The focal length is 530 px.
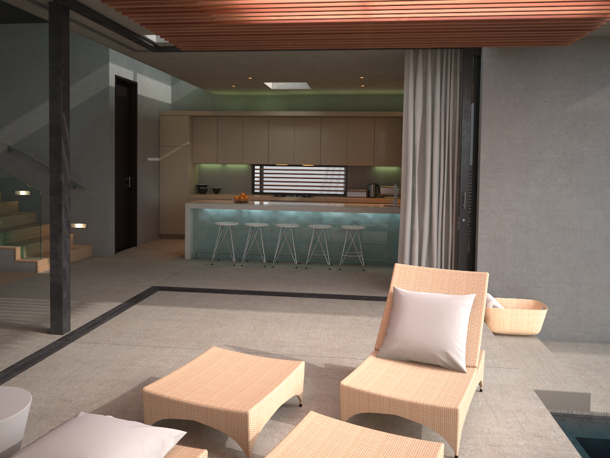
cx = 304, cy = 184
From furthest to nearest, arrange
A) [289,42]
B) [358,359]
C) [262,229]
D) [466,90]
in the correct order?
1. [262,229]
2. [466,90]
3. [289,42]
4. [358,359]

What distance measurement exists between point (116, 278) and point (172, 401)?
176 inches

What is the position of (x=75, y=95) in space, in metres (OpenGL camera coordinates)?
(-3.73, 1.45, -8.58)

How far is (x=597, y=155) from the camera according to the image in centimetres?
559

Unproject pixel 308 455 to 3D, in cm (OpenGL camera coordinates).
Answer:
(2, -123, -238)

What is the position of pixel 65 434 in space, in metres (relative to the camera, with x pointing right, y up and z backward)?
(-1.00, -1.04, -2.20)

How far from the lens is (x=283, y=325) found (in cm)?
517

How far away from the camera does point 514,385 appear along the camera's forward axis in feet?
12.6

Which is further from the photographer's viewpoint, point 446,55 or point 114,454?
point 446,55

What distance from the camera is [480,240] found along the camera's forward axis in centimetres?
578

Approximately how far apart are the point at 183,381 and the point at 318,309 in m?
2.73

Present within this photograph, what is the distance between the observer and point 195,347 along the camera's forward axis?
4506mm

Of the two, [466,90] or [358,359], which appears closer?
[358,359]

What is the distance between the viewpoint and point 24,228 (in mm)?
7349

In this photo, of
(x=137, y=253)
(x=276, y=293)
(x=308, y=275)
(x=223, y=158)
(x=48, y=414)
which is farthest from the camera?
(x=223, y=158)

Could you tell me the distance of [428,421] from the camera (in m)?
2.91

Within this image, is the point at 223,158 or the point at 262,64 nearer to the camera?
the point at 262,64

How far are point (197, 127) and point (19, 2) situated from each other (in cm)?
606

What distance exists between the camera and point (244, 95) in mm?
10875

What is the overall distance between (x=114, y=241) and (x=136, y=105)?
2483mm

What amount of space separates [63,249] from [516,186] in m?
4.60

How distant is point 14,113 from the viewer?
8728mm

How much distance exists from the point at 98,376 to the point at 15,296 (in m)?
2.81
